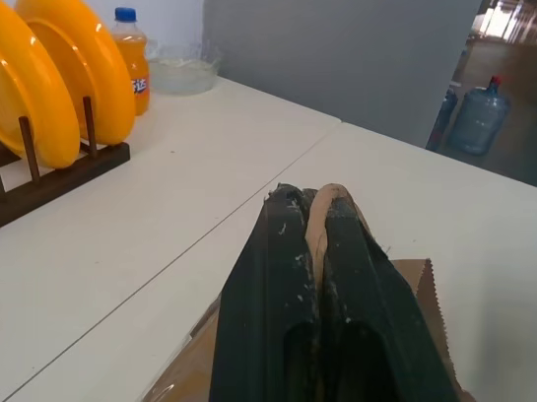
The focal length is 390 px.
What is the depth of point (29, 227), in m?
0.379
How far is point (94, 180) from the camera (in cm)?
45.6
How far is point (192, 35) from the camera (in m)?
0.867
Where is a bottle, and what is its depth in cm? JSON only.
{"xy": [131, 41], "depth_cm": 55.0}
